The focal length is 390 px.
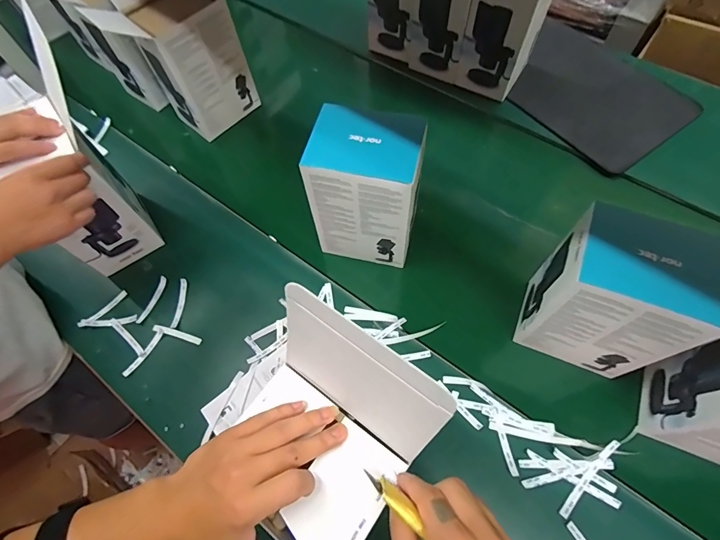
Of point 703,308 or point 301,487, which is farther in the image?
point 703,308

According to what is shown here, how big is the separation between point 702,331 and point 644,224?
0.124m

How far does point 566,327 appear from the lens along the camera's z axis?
1.652 ft

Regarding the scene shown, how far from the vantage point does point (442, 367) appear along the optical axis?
0.601m

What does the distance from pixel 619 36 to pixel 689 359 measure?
3.603ft

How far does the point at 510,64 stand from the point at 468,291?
0.455 m

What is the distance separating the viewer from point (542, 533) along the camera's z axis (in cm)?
50.4

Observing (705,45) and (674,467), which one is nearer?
(674,467)

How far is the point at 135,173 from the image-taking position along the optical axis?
0.814 metres

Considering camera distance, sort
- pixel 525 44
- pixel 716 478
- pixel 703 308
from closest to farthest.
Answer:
pixel 703 308 → pixel 716 478 → pixel 525 44

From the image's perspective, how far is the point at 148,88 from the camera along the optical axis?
86.4 cm

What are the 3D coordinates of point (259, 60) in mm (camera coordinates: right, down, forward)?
(-364, -761, 1421)

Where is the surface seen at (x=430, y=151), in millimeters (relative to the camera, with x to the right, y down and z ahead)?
(201, -337, 1110)

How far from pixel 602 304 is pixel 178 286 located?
63.3 centimetres

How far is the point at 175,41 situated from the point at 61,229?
407 millimetres

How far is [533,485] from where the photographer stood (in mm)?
527

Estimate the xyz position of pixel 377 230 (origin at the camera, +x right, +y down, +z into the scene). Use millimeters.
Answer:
(27, -61, 596)

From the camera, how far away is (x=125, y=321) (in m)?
0.668

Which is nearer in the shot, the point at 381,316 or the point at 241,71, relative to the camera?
the point at 381,316

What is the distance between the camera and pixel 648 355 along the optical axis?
494 mm

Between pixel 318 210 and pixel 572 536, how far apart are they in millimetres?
551

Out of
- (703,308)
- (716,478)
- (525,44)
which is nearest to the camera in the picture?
(703,308)

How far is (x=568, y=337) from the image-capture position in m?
0.529
